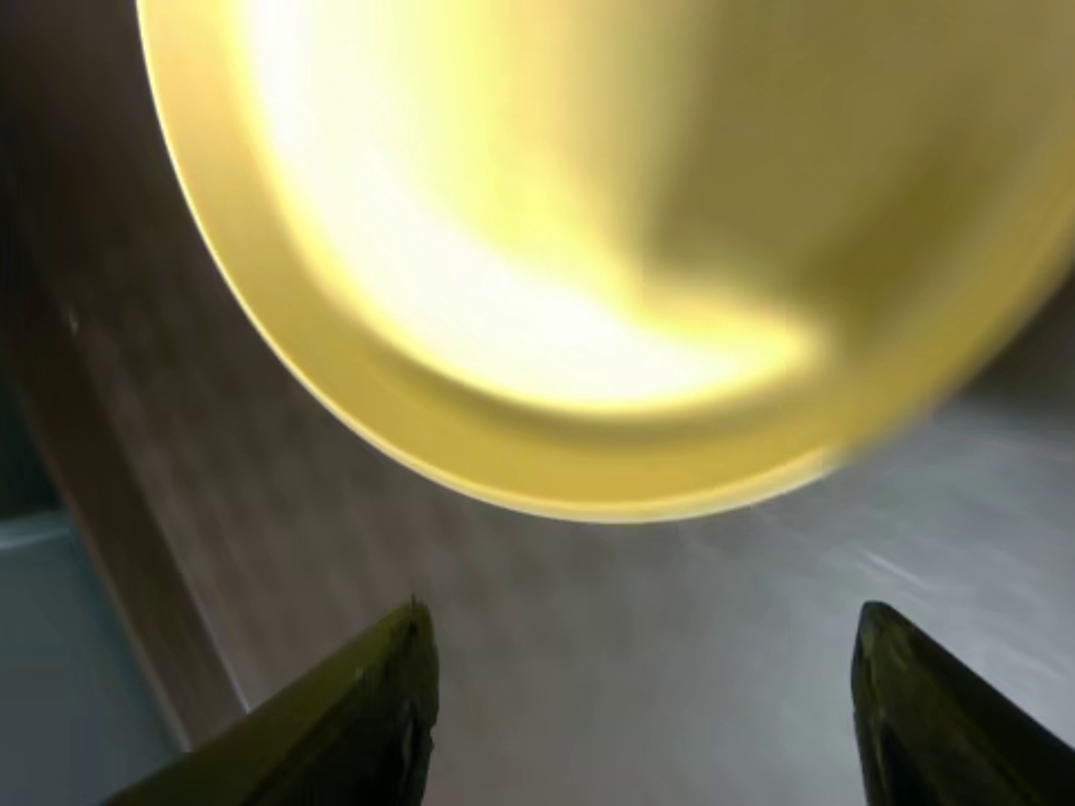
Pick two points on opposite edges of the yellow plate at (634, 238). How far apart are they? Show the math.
Actual size ≈ 16.8 cm
Opposite edges: (218, 260), (1069, 260)
Size in the image = 1069 - 218 = 851 px
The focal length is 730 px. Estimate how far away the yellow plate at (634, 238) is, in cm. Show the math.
Distance = focal length · actual size / size in the image = 730 · 16.8 / 851 = 14.4 cm
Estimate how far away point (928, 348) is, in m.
0.123
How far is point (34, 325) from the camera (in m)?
0.220
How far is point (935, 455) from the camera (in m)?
0.134
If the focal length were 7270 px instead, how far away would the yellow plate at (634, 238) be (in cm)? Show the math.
Distance = focal length · actual size / size in the image = 7270 · 16.8 / 851 = 143.5 cm
